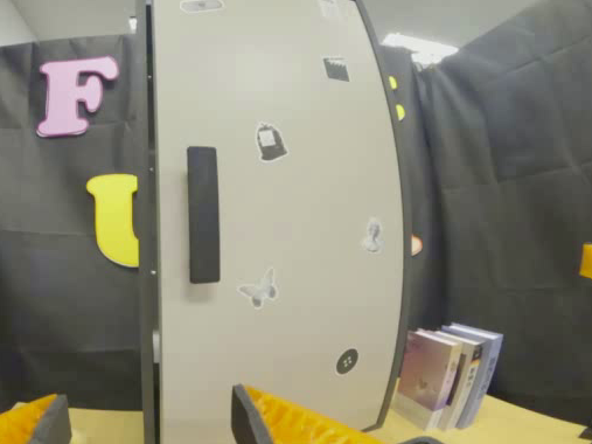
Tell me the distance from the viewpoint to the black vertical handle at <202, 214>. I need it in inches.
18 in.
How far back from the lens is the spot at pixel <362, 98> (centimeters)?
61 cm.
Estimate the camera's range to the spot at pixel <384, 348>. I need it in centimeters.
62 cm.
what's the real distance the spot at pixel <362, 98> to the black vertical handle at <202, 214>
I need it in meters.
0.37 m.
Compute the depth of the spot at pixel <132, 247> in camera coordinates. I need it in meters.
1.03 m.
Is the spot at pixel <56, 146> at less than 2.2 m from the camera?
Yes.
